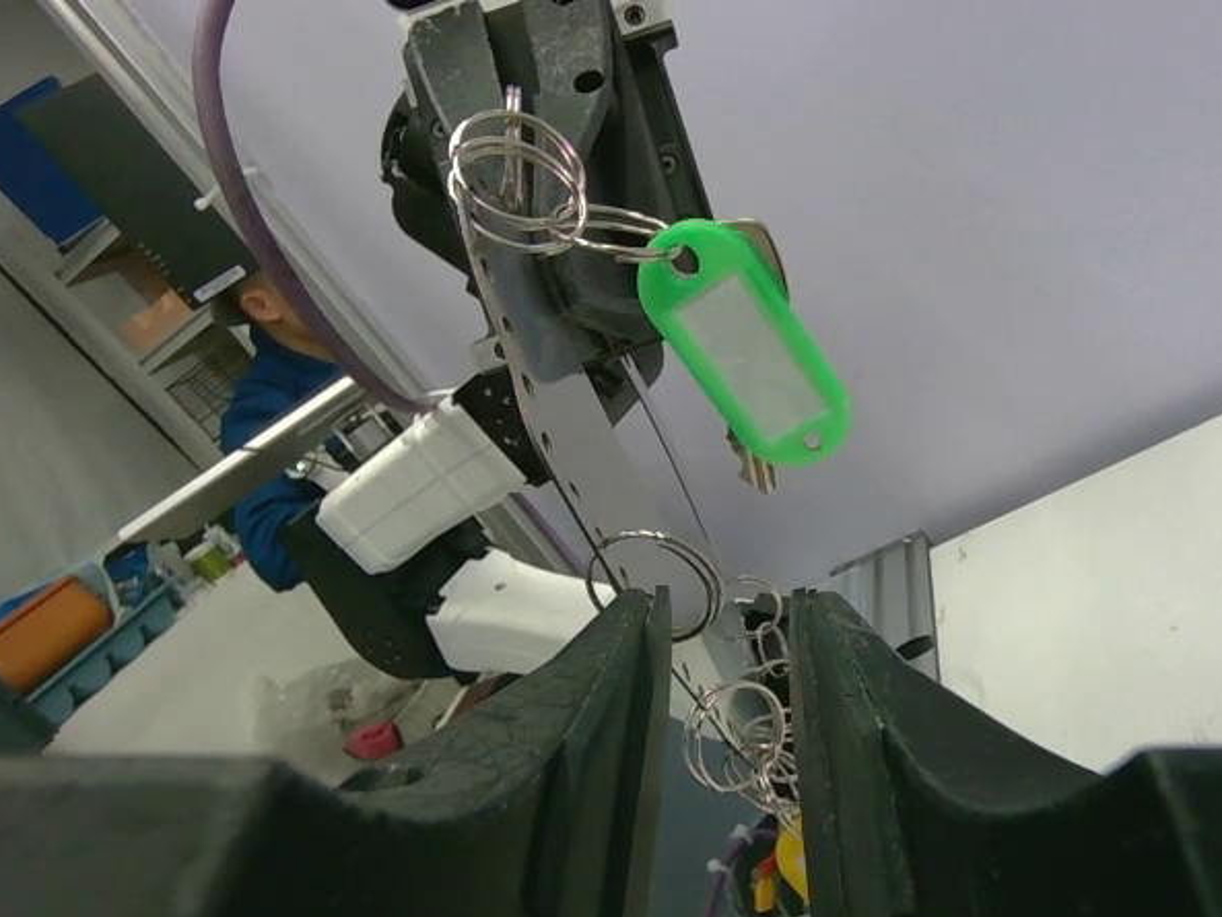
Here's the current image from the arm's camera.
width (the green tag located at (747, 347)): 21 mm
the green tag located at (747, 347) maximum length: 47 mm
